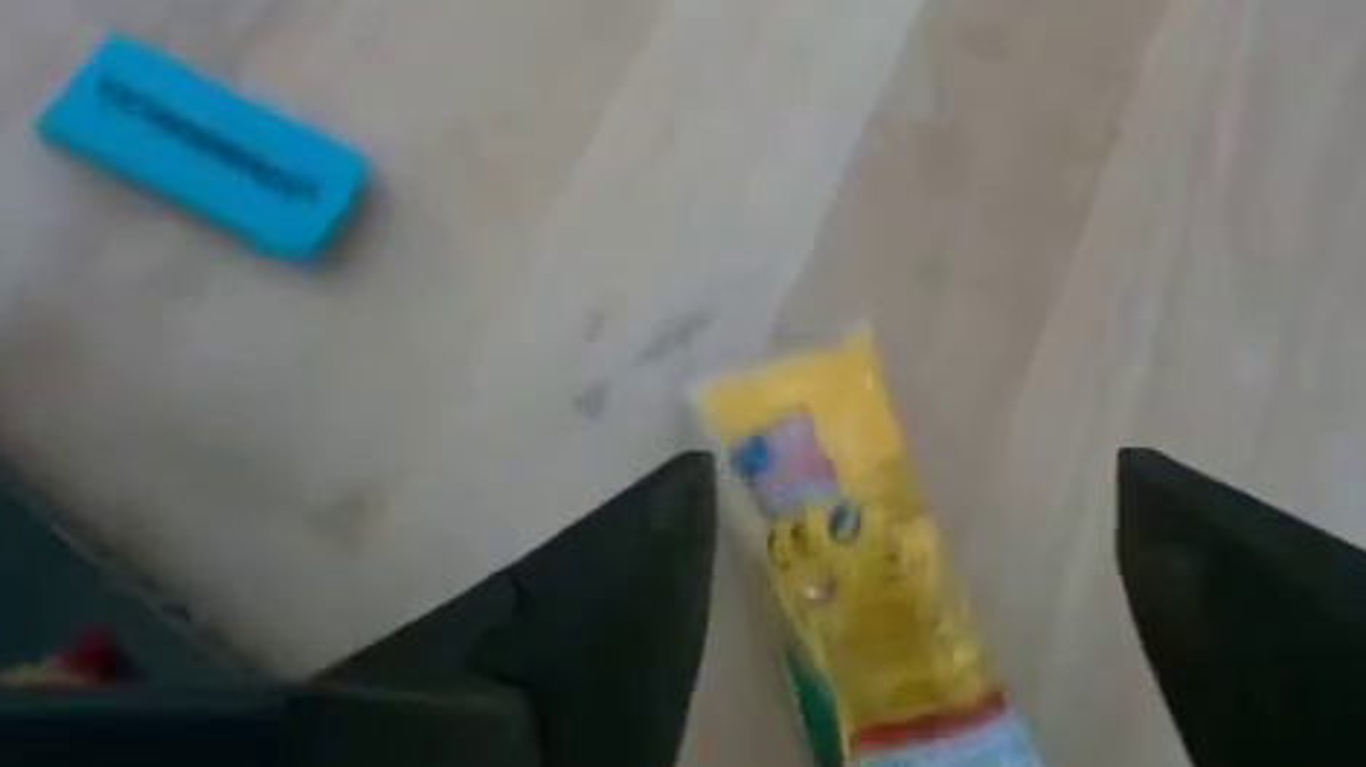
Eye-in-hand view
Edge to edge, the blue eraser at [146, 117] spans 0.020 m.
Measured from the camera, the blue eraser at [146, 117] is 0.160 m away.
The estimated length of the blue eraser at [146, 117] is 0.053 m.
